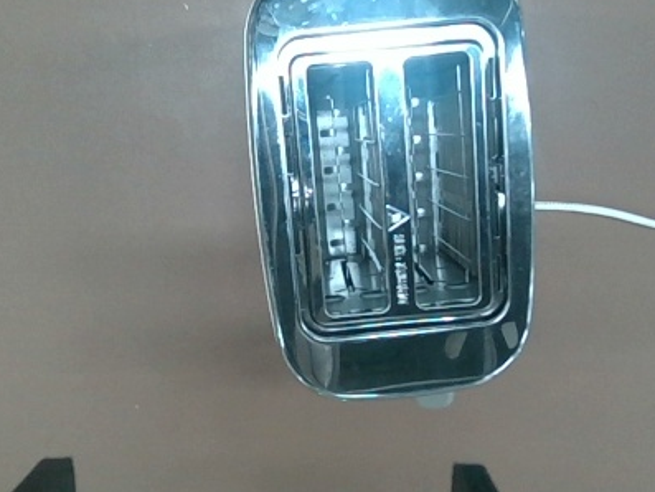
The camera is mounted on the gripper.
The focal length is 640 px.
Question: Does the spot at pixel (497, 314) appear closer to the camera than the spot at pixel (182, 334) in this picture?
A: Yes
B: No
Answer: A

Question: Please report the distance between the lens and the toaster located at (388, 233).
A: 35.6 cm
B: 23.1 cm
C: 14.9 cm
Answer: A

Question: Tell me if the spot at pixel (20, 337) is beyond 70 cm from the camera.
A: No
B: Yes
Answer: A

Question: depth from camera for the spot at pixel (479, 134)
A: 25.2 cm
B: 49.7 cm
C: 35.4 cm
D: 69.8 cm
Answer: C

